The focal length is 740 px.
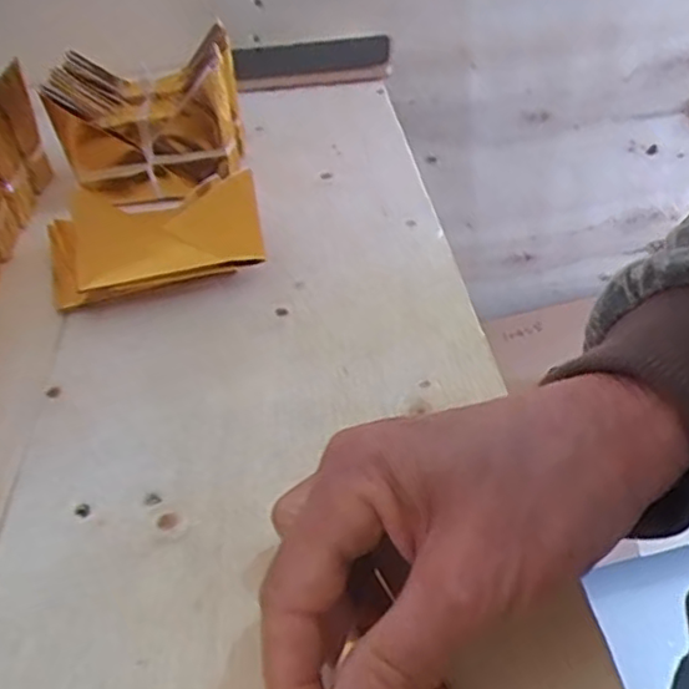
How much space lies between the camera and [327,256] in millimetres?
395

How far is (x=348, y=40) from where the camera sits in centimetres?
63.8

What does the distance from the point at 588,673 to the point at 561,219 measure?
0.674 metres

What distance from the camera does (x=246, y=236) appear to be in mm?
367

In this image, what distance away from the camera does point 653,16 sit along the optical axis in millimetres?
678

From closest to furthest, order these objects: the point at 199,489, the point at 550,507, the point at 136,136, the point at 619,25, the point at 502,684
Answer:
the point at 550,507
the point at 502,684
the point at 199,489
the point at 136,136
the point at 619,25

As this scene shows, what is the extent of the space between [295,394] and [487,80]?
49.9cm

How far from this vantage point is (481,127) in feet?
2.418

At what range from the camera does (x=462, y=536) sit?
18.4cm

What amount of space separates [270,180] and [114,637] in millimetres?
299

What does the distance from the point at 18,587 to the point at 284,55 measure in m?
0.502

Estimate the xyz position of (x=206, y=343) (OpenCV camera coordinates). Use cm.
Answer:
(-6.5, -0.1, 35.1)

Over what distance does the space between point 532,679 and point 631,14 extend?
64.0cm

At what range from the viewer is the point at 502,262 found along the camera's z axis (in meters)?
0.851

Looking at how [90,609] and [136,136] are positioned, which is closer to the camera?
[90,609]

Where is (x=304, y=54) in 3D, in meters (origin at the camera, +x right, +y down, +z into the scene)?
(-0.034, -0.248, 0.636)

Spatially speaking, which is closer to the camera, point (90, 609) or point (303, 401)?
point (90, 609)

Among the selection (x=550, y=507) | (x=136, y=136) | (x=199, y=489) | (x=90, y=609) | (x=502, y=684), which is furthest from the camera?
(x=136, y=136)

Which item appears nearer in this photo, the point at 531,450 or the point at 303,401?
the point at 531,450

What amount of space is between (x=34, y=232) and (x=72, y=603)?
271mm

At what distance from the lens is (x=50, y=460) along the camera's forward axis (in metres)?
0.305

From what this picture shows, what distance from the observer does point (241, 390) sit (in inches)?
12.69

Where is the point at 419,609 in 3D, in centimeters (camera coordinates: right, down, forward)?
(1.9, 6.6, 18.5)
